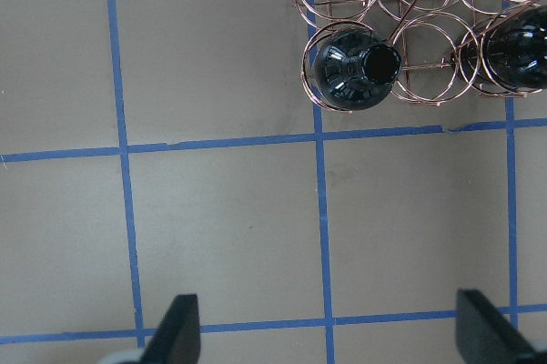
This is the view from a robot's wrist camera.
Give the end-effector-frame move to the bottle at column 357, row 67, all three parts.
3.0 centimetres right, then 9.9 centimetres up, then 12.8 centimetres forward
